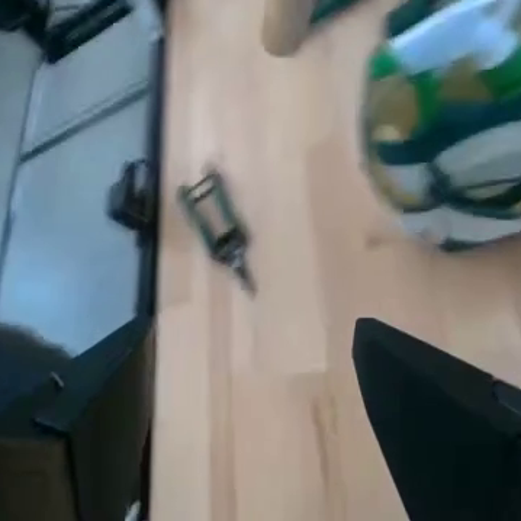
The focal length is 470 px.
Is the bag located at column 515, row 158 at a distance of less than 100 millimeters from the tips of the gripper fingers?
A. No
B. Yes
A. No
